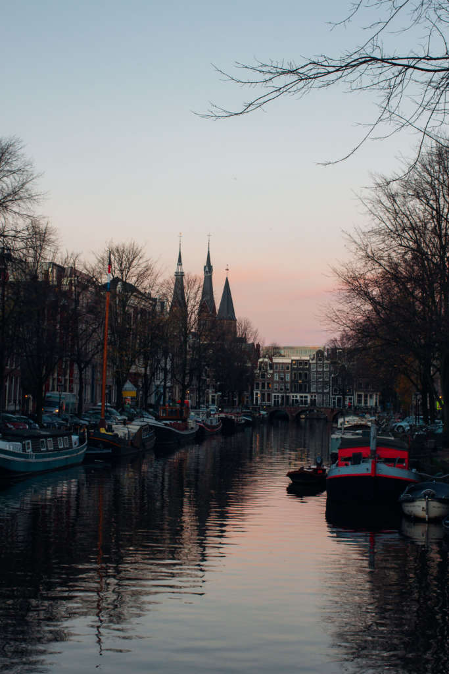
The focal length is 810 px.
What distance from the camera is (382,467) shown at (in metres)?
34.9

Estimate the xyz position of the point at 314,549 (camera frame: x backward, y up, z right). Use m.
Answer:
(-25.23, -6.57, 2.79)

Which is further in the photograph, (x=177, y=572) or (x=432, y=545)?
(x=432, y=545)

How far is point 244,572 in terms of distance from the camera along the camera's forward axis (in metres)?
21.2

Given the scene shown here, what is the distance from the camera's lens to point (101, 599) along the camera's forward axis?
17516mm

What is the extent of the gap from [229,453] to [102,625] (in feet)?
182

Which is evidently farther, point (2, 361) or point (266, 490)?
point (2, 361)

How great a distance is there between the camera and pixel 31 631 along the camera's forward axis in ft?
49.0

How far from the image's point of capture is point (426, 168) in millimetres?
44875

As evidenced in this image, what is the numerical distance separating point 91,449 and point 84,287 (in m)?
23.3

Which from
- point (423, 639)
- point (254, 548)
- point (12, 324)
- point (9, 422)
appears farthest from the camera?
point (9, 422)

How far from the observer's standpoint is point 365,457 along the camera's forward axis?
38.2 m

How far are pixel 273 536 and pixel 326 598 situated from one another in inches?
358

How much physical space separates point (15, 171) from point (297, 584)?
29958 mm

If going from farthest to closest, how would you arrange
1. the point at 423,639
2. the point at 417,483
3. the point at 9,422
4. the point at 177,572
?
the point at 9,422, the point at 417,483, the point at 177,572, the point at 423,639

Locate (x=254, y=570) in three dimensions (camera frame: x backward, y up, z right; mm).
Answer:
(-21609, -6187, 803)

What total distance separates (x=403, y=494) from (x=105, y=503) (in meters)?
12.5

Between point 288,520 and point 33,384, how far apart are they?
161ft

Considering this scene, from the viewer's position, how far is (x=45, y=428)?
212 feet

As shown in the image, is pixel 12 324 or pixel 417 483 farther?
pixel 12 324

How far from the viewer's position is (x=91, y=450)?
55844mm

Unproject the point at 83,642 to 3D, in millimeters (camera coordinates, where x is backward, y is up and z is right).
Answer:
(-14352, -5384, -2492)

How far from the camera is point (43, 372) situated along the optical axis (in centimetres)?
7206
